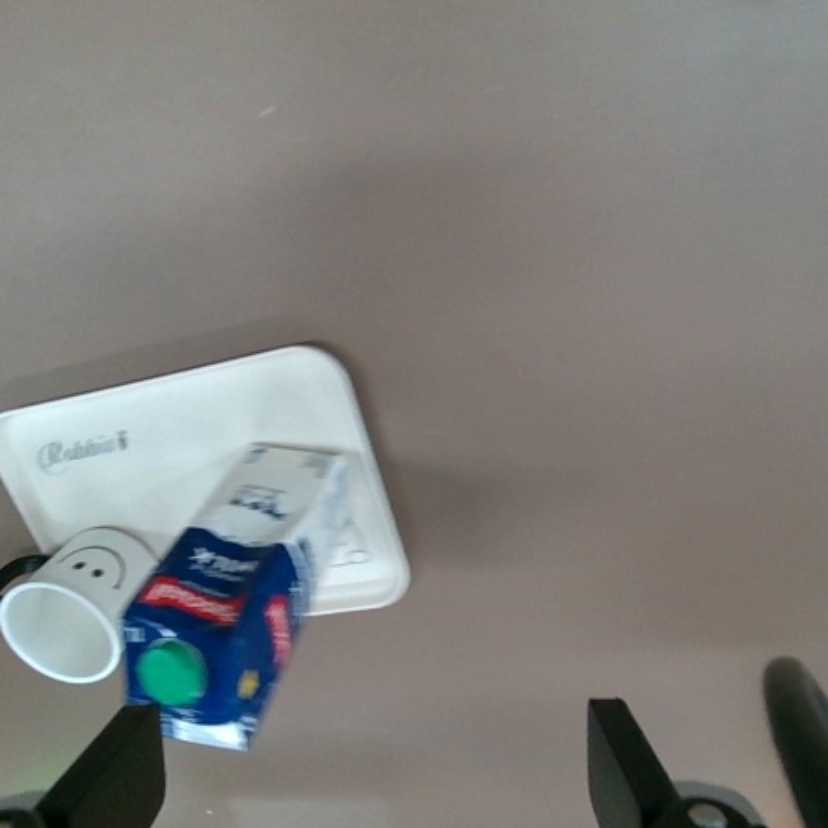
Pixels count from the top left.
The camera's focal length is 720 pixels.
What's the left-right separation from the fingertips to the green cap?

About 11.5 centimeters left, I think.

right of the claw: the milk carton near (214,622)? Write 1 for yes and 0 for no.

0

Checking: how far is the green cap from my camera right now?

About 36.5 centimeters.

What forward distance along the approach axis separates the fingertips from the milk carton?

About 20.7 centimeters.

